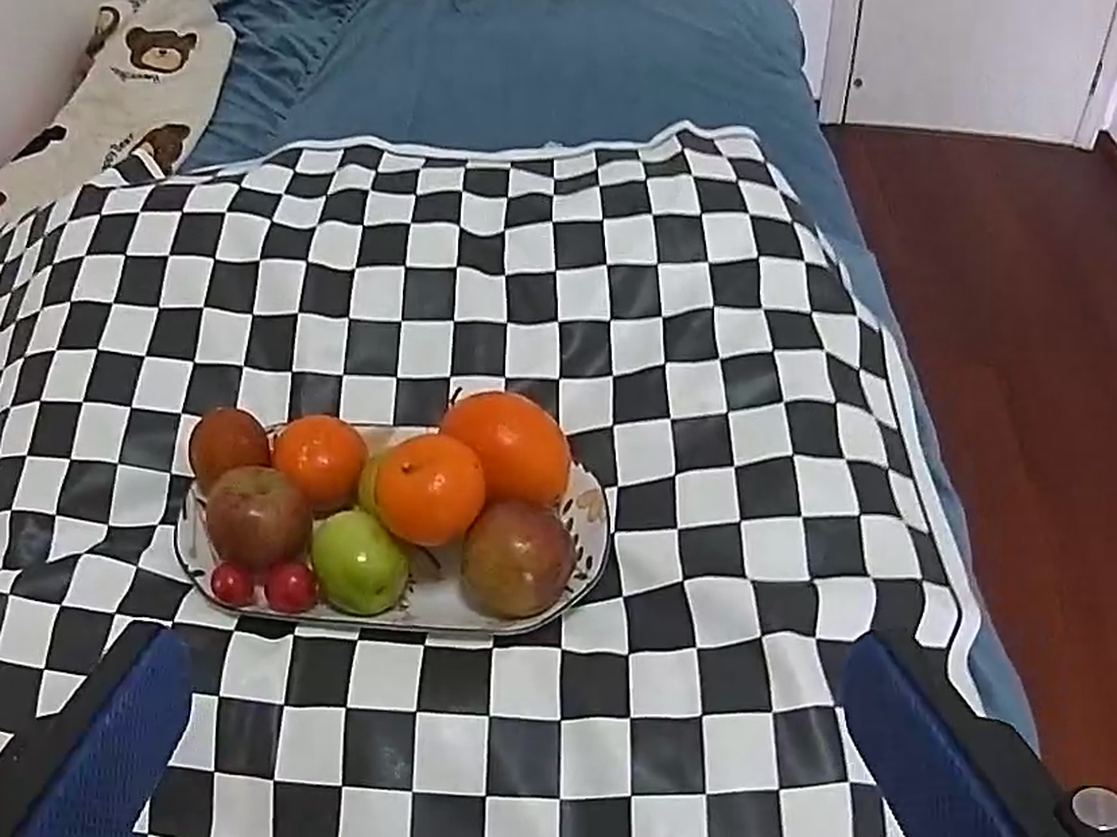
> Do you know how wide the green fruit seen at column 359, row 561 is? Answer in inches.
About 2.5 inches
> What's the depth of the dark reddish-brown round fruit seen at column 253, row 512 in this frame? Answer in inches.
About 18.4 inches
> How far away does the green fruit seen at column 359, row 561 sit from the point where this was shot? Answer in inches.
About 18.0 inches
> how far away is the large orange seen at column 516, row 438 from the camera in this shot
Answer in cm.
About 49.4 centimetres
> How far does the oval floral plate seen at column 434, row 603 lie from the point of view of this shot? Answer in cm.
About 48.7 centimetres
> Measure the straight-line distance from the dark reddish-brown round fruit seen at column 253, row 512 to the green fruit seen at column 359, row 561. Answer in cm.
About 7.0 centimetres
